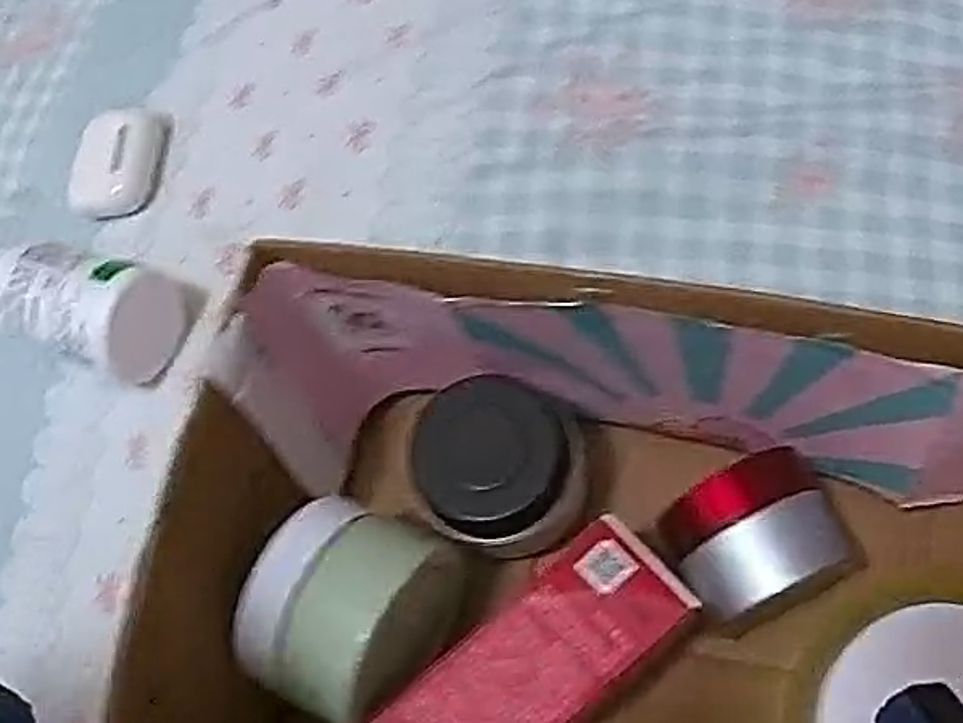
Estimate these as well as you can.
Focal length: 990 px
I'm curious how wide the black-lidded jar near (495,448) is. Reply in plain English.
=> In reality, the black-lidded jar near (495,448) is 6.0 centimeters wide.
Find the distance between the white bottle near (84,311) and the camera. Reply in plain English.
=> In camera coordinates, the white bottle near (84,311) has a depth of 37.4 centimeters.
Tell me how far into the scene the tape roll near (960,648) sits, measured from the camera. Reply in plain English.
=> The estimated depth of the tape roll near (960,648) from the camera is 23.8 centimeters.
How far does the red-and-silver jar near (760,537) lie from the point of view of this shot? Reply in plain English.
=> The red-and-silver jar near (760,537) sits 27.5 centimeters from the camera.
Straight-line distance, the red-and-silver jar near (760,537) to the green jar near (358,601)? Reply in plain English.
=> The real-world distance between the red-and-silver jar near (760,537) and the green jar near (358,601) is approximately 11.7 centimeters.
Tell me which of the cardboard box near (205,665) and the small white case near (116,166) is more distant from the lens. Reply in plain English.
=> Measured from the camera, the farther of the cardboard box near (205,665) and the small white case near (116,166) is the small white case.
